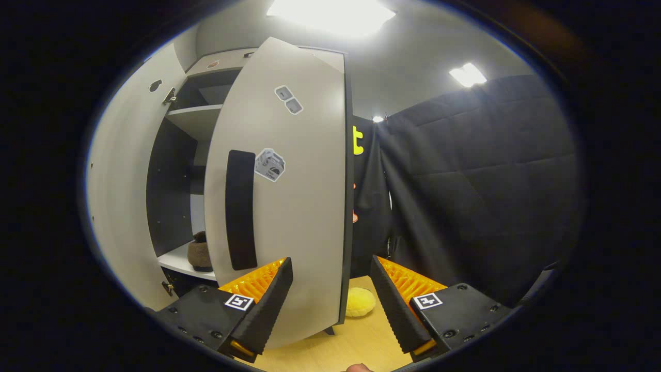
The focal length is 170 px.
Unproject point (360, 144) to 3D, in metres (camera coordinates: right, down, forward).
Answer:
(0.228, -0.404, 1.236)

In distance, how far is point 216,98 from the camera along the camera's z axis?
1.412 feet

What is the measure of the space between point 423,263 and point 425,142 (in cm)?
89.7

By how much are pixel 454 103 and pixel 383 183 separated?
879 millimetres

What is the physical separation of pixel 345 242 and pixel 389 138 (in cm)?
115.6

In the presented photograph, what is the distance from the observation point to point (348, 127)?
0.339 meters

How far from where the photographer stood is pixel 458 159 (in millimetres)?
744

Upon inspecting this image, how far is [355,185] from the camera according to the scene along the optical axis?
1156mm

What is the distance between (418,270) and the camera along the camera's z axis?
0.849m

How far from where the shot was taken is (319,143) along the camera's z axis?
0.293 meters

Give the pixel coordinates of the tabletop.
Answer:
(356,341)

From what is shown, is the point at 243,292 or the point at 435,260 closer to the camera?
the point at 243,292

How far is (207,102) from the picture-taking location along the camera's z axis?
1.416 feet

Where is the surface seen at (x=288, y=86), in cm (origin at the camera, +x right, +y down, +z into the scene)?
(-8.1, -22.2, 24.9)

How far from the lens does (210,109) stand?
28.9 centimetres

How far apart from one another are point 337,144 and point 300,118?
0.096 meters

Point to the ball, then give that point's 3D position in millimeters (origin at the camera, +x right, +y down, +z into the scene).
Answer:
(360, 302), at (106, 473, 476)

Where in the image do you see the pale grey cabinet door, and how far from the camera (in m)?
(289, 206), 0.250 m

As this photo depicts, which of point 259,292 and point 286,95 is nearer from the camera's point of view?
point 259,292

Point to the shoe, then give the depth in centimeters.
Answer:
(199, 253), 26.6 centimeters
